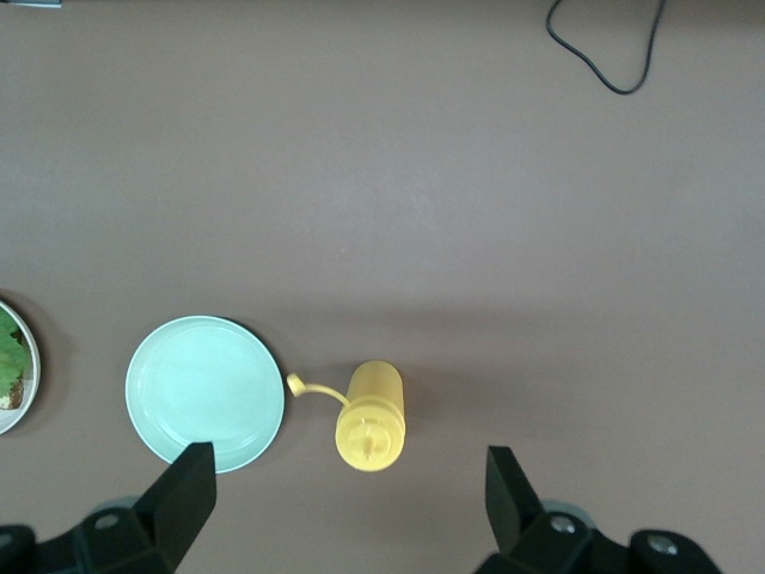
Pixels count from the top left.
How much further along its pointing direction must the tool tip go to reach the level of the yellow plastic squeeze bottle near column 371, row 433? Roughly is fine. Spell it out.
Twenty-three centimetres
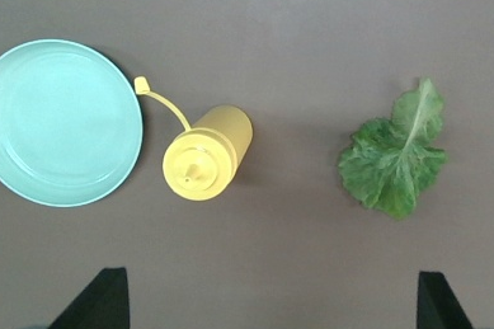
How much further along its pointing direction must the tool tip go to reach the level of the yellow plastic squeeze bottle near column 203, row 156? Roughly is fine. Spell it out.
Twenty-six centimetres
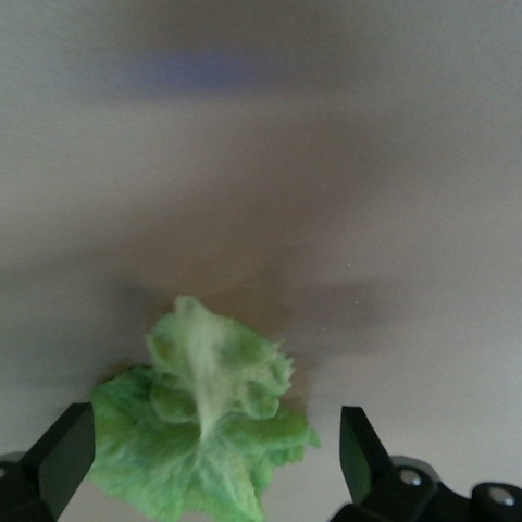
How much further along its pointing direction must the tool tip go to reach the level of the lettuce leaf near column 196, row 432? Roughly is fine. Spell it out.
Three centimetres
